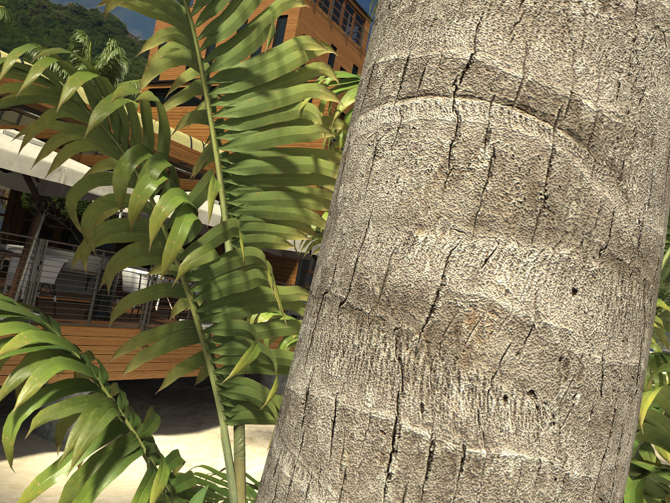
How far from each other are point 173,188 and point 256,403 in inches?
31.9

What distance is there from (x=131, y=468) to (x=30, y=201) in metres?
7.59

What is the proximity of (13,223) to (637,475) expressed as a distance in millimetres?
17751

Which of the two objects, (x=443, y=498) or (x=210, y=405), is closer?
(x=443, y=498)

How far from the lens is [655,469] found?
150 cm

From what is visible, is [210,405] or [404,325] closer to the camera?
[404,325]

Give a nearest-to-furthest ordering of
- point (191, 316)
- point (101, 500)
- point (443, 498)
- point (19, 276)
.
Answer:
point (443, 498) → point (101, 500) → point (19, 276) → point (191, 316)

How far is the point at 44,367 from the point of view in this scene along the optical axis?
5.83ft

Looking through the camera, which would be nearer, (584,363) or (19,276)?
(584,363)

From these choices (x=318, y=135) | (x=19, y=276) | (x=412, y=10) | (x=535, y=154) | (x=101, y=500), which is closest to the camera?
(x=535, y=154)

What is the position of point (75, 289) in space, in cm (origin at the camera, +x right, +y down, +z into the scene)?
(-540, 103, 1207)

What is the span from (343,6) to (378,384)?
36.2m

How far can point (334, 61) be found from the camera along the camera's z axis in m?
31.4

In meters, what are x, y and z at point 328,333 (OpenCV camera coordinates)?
(-0.01, 0.10, 0.61)

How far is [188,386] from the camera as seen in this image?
13.0m

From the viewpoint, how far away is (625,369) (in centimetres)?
56

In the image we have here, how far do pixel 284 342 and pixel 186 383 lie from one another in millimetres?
10295

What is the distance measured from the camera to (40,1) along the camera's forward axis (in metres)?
34.3

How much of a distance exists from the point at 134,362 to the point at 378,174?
1.89 meters

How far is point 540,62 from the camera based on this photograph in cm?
57

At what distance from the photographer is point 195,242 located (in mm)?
1945

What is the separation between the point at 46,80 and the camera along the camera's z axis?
1719mm

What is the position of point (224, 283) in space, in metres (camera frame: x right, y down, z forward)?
(-0.37, 0.15, 1.96)
